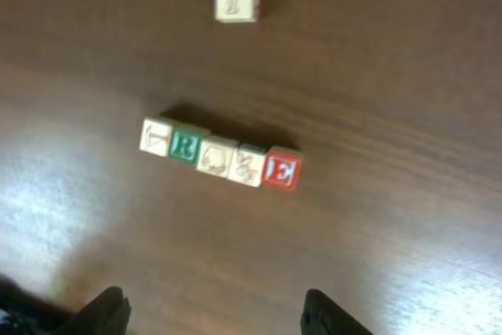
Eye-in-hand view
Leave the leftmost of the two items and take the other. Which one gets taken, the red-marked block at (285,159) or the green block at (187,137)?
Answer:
The red-marked block
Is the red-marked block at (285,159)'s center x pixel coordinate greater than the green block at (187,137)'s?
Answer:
Yes
